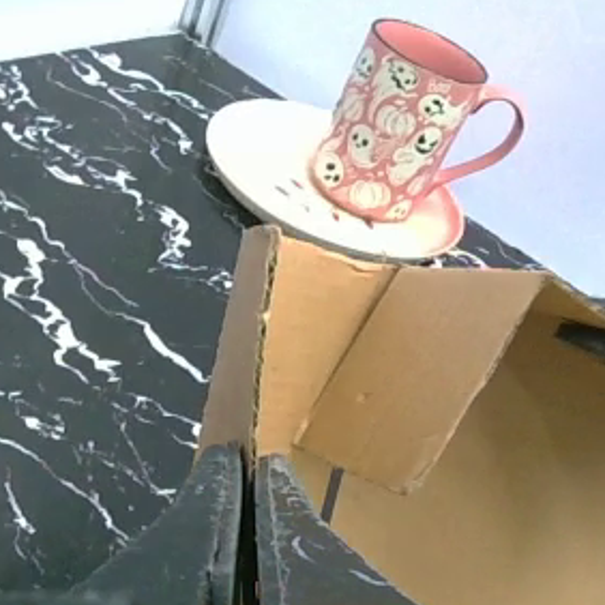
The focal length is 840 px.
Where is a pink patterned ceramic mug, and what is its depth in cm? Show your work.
Pixel: (417, 84)
Endpoints: (383, 219), (461, 47)
Size in pixels = √((461 − 383)² + (219 − 47)²) = 189 px
Real size ≈ 13.2 cm
Depth = focal length × real size ÷ size in pixels = 840 × 13.2 ÷ 189 = 58.7 cm
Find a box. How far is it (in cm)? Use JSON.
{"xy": [526, 485], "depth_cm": 25.3}
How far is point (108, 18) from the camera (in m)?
0.731
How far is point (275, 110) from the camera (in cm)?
68.1
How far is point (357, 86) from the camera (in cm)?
56.8
